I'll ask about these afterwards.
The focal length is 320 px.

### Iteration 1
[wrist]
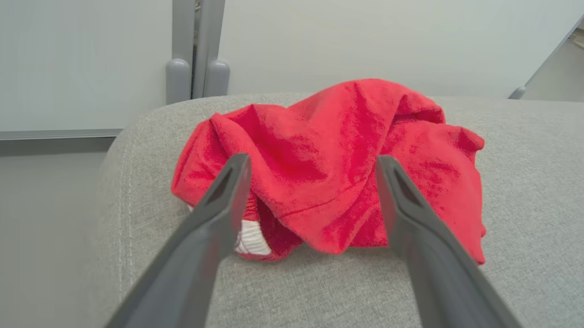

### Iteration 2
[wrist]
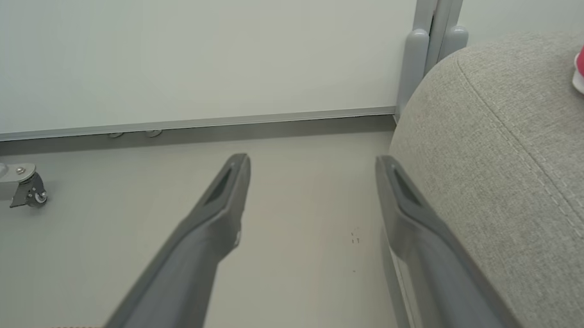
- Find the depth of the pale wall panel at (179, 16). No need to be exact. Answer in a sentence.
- Measured from the camera, the pale wall panel at (179, 16) is 0.50 m away.
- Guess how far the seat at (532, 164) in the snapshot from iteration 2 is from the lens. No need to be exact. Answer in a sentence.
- The photo places the seat at (532, 164) in the snapshot from iteration 2 at a depth of 0.18 m.
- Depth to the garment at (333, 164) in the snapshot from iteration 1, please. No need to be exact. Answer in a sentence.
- The scene depth at the garment at (333, 164) in the snapshot from iteration 1 is 0.18 m.
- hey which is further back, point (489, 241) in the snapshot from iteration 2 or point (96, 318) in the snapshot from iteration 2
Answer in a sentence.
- Depth comparison of point (489, 241) in the snapshot from iteration 2 and point (96, 318) in the snapshot from iteration 2: the farther is point (96, 318) in the snapshot from iteration 2.
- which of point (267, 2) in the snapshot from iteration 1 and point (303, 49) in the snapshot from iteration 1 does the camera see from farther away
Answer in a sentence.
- Of point (267, 2) in the snapshot from iteration 1 and point (303, 49) in the snapshot from iteration 1, the one sitting further away is point (303, 49) in the snapshot from iteration 1.
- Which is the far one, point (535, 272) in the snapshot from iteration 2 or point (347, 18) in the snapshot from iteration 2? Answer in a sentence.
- When point (535, 272) in the snapshot from iteration 2 and point (347, 18) in the snapshot from iteration 2 are compared by camera distance, the farther is point (347, 18) in the snapshot from iteration 2.
